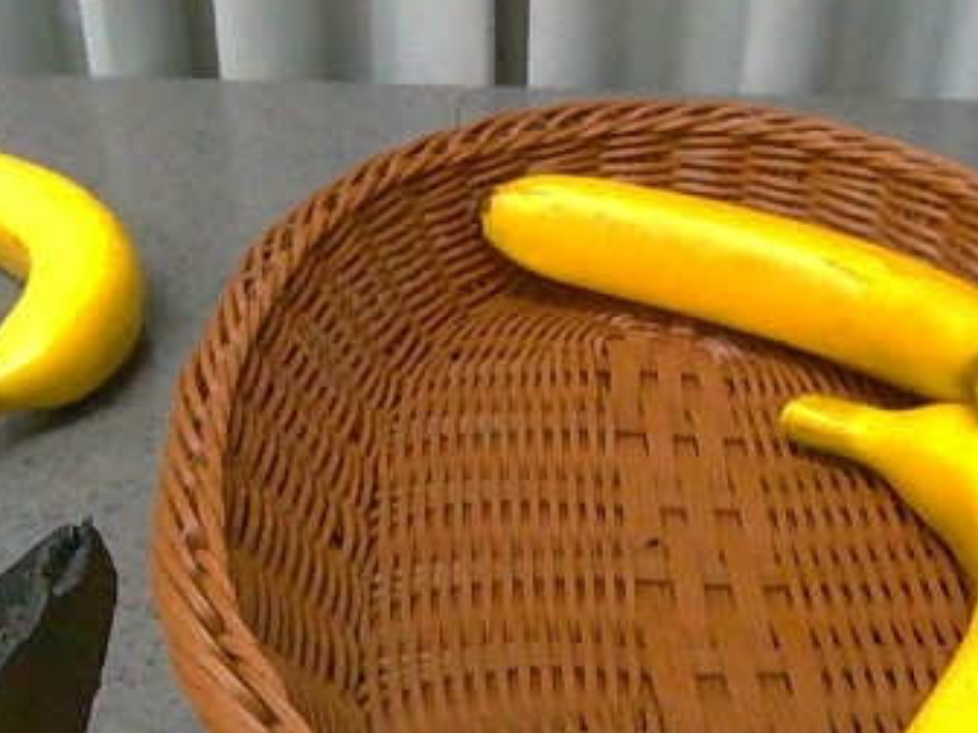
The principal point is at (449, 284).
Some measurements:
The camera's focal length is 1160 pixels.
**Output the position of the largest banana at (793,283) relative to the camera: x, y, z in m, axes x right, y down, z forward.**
(0.107, 0.000, 0.362)

